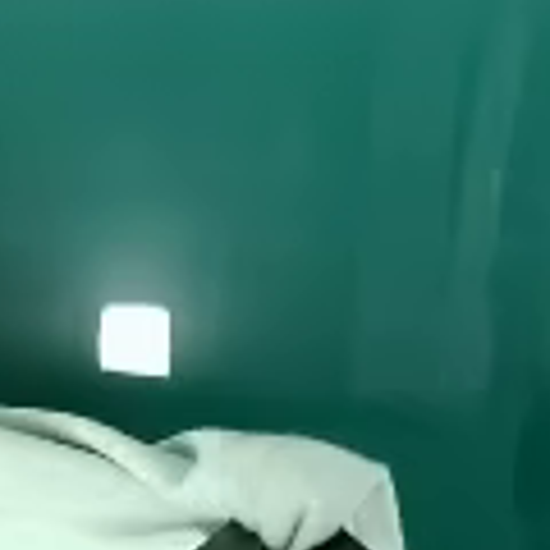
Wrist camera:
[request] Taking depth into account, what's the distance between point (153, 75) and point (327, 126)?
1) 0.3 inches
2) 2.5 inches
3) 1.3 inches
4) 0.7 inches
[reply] 2
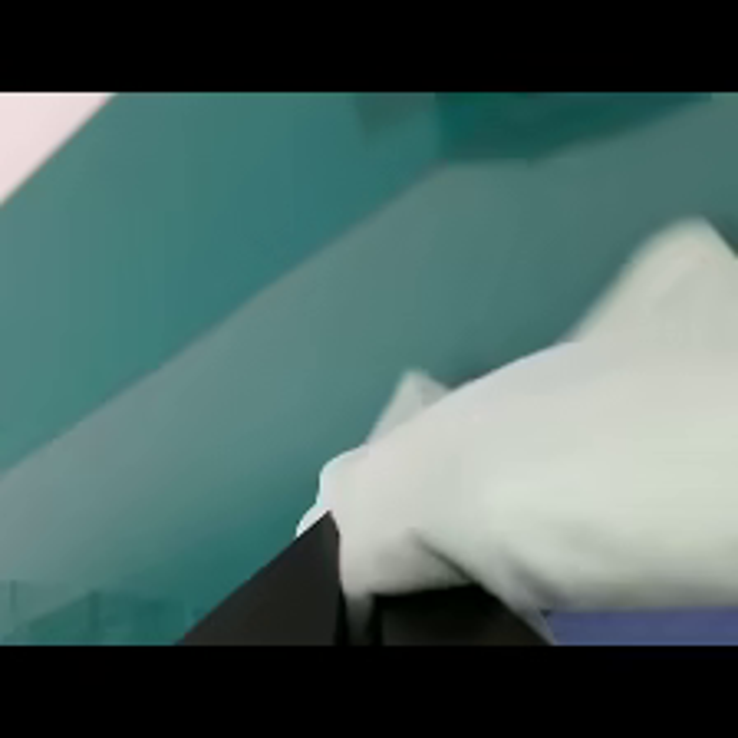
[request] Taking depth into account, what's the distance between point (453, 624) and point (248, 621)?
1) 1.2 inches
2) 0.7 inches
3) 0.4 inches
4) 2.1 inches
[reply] 1
